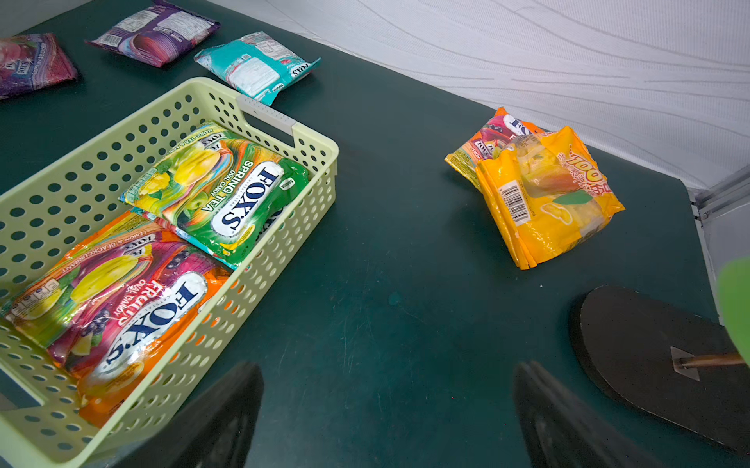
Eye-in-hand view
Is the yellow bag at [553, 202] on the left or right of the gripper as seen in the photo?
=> right
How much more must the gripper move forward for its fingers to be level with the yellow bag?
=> 237mm
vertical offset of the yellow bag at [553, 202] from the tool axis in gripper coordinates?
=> down 27mm
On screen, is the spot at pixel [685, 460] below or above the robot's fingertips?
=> below
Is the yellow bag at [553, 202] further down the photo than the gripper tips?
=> no
